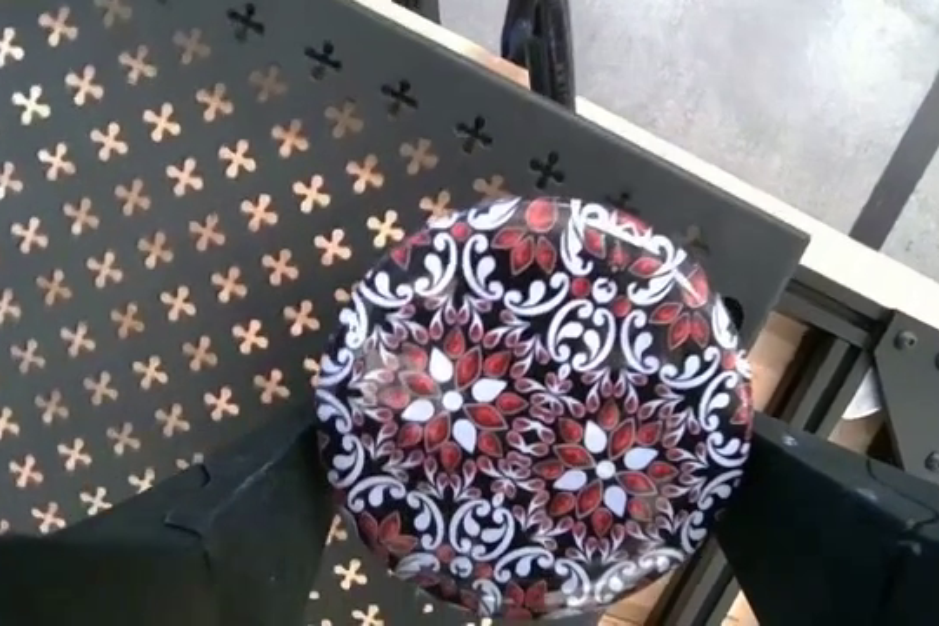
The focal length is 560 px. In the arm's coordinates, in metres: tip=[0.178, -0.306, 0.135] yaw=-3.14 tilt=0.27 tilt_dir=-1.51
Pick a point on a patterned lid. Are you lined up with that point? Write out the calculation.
Patterned lid: pixel (534, 404)
Where the gripper would land: (524, 411)
Error right in the picture ≈ -0.001 m
Error up in the picture ≈ 0.010 m
Picture right, in the arm's axes = (cos(yaw), sin(yaw)) = (cos(-3.14), sin(-3.14)) = (-1.000, -0.002)
Picture up, in the arm's axes = (-sin(yaw), cos(yaw)) = (0.002, -1.000)
Move = error right × picture right + error up × picture up = -0.001 × (-1.000, -0.002) + 0.010 × (0.002, -1.000) = (0.001, -0.010) m
Target = tip + move = (0.178, -0.306) + (0.001, -0.010) = (0.179, -0.316) m
Length of the move = √(0.001² + (-0.010)²) = 0.010 m
Lined up (within 0.02 m)? 0.010 < 0.02, so yes
